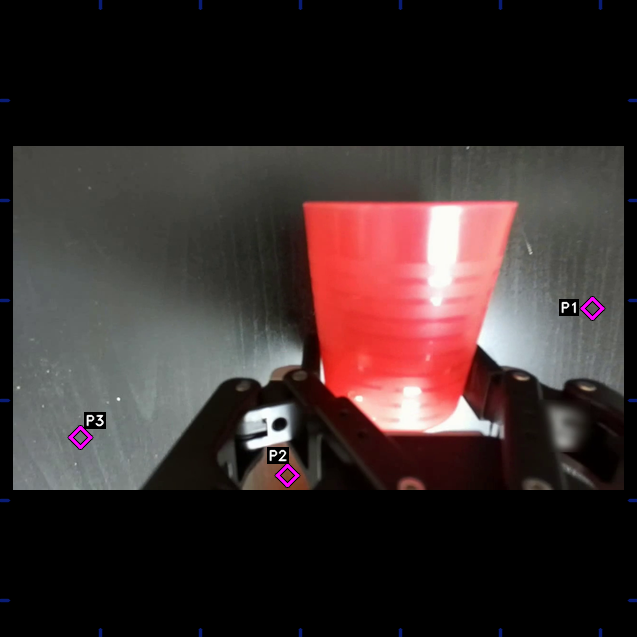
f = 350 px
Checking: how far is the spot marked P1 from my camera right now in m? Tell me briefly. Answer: 0.201 metres, roughly.
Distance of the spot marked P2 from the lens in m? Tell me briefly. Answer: Its depth is about 0.200 metres.
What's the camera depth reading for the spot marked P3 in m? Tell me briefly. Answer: The camera is 0.178 metres from the spot marked P3.
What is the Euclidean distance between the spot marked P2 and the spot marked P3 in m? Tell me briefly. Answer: Approximately 0.109 metres.
